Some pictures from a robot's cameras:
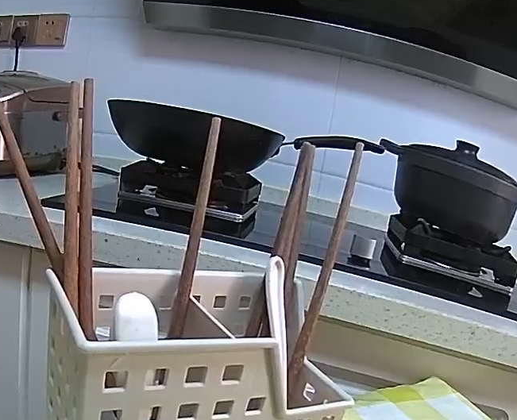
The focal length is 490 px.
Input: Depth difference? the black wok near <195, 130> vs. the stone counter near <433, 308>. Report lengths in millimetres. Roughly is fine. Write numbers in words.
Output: Two hundred five millimetres.
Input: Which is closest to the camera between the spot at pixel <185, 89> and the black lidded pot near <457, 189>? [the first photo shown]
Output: The black lidded pot near <457, 189>.
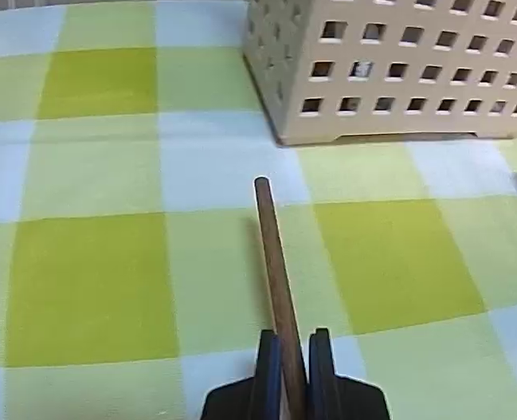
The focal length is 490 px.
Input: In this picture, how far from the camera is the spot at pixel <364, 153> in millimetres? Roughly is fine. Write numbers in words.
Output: Two hundred nineteen millimetres.
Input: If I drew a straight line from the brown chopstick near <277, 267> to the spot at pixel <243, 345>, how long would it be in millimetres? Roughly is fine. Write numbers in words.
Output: Twenty-eight millimetres.
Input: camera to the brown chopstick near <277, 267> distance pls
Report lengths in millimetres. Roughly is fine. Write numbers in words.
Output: One hundred fifty-nine millimetres.
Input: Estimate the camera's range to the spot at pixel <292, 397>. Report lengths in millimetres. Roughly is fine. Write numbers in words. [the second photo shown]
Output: One hundred thirty-three millimetres.
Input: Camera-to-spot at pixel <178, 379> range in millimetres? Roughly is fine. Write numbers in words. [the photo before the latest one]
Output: One hundred eighty-six millimetres.
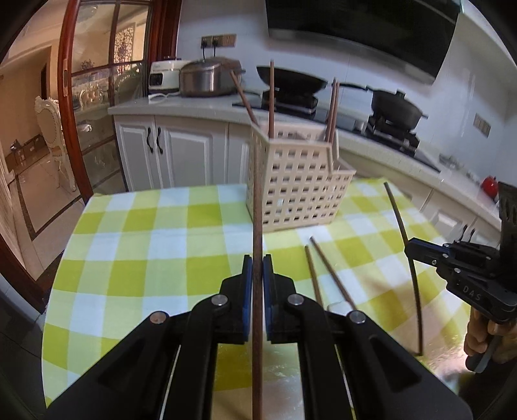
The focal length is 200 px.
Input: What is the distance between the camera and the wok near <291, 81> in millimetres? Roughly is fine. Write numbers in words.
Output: Six hundred forty-one millimetres.
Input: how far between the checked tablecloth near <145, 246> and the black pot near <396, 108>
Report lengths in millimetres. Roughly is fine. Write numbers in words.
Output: Eight hundred seventy-three millimetres.
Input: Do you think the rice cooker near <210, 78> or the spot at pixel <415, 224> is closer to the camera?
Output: The spot at pixel <415, 224>.
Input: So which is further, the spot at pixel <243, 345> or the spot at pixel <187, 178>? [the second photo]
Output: The spot at pixel <187, 178>.
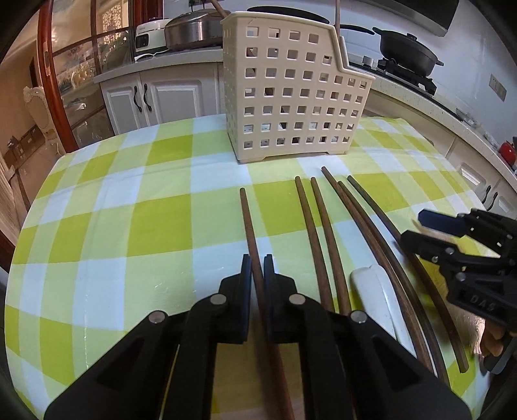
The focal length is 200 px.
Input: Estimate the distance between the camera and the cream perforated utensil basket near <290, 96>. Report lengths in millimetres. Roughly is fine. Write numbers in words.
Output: One hundred fifty-six millimetres.
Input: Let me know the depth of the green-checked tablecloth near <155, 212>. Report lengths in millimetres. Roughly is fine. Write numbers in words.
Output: One hundred fifty-nine millimetres.
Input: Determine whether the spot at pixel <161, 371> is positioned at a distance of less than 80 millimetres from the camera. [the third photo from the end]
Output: No.
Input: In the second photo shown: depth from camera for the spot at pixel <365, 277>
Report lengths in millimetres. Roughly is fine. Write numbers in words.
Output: One hundred seventy-four millimetres.
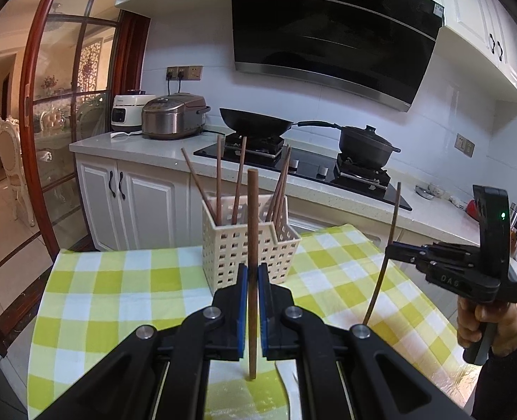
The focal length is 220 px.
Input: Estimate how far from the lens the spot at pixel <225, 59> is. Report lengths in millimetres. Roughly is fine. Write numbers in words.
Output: One thousand twenty-nine millimetres.
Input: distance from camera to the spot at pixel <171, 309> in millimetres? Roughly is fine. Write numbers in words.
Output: Three hundred four millimetres.
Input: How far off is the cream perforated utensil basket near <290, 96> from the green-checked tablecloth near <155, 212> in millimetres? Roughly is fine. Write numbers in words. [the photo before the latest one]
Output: One hundred fifty-nine millimetres.
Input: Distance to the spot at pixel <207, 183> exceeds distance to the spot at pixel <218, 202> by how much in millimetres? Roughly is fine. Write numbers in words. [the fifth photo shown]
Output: Three hundred eighty-six millimetres.
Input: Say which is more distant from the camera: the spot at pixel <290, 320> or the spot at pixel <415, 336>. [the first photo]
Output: The spot at pixel <415, 336>.
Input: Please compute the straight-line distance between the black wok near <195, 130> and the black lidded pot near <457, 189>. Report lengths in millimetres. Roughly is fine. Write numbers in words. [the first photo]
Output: Four hundred seventeen millimetres.
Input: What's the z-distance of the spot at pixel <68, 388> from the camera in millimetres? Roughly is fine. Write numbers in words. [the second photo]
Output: One hundred thirty-three millimetres.
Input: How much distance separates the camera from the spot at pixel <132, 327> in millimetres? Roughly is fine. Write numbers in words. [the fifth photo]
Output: Two hundred fifty-five millimetres.
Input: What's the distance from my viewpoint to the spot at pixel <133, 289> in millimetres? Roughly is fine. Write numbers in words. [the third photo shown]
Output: Two hundred four millimetres.
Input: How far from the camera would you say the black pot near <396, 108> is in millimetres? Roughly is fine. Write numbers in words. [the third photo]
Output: Five hundred forty-five millimetres.
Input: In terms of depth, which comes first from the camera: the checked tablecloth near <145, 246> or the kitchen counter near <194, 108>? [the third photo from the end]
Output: The checked tablecloth.
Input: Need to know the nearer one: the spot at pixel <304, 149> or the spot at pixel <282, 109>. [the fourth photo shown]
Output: The spot at pixel <282, 109>.
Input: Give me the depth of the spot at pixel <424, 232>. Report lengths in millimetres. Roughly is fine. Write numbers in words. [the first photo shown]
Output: Seven hundred sixty-four millimetres.
